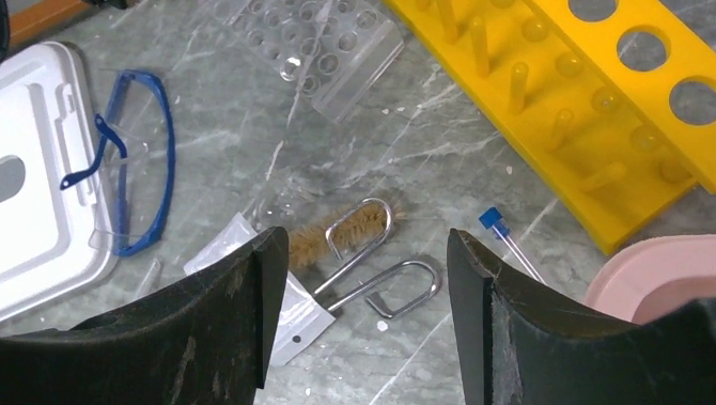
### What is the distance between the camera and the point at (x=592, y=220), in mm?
263 mm

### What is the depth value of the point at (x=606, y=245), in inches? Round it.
10 in

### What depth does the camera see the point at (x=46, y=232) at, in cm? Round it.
38 cm

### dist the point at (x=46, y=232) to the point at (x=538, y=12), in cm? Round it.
39 cm

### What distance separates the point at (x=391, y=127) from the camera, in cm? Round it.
32 cm

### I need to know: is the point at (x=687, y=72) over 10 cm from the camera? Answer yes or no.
Yes

